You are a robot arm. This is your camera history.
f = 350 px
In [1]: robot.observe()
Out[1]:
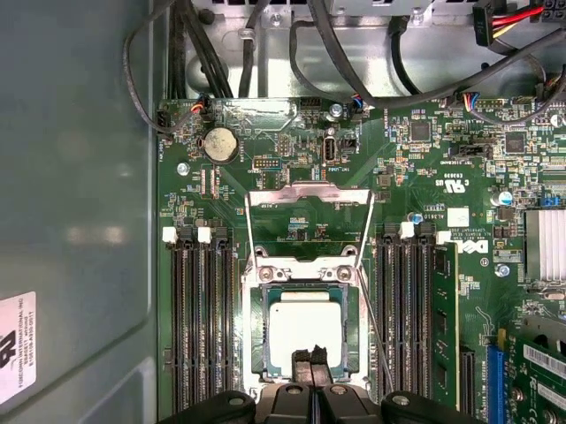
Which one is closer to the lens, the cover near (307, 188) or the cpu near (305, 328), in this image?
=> cover
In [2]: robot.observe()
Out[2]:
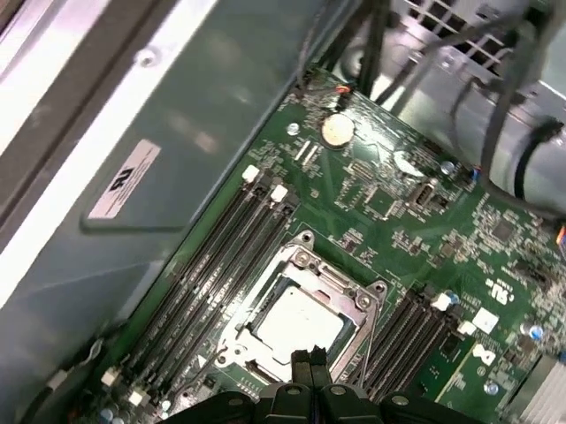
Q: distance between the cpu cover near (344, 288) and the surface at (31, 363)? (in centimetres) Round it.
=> 16
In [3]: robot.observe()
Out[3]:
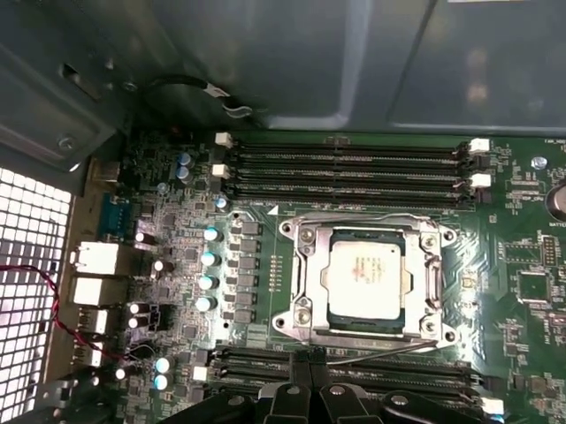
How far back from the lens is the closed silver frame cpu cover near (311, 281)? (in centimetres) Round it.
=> 20
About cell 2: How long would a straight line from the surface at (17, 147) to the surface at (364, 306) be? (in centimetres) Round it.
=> 19
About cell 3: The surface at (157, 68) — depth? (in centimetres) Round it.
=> 17
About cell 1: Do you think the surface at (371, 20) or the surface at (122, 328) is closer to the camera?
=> surface at (122, 328)
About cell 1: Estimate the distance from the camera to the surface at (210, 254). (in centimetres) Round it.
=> 21
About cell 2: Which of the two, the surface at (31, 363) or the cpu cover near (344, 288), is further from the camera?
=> cpu cover near (344, 288)
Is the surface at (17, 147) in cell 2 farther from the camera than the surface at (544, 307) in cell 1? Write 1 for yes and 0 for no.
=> 0
